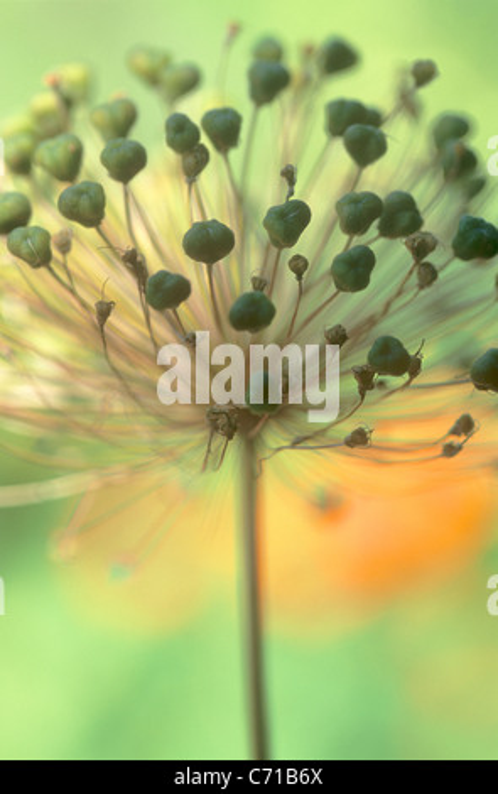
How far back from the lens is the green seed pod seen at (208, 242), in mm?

217 millimetres

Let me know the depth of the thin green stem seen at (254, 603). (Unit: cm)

23.4 centimetres

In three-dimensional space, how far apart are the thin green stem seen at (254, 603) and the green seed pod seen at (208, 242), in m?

0.056 metres

